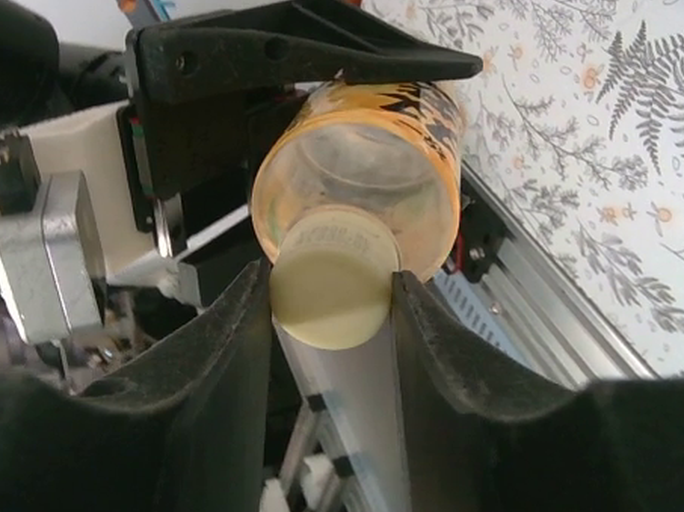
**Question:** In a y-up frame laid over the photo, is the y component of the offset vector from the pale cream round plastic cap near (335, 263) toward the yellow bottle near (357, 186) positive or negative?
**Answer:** positive

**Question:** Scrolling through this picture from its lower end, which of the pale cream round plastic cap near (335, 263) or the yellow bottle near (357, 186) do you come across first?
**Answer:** the pale cream round plastic cap

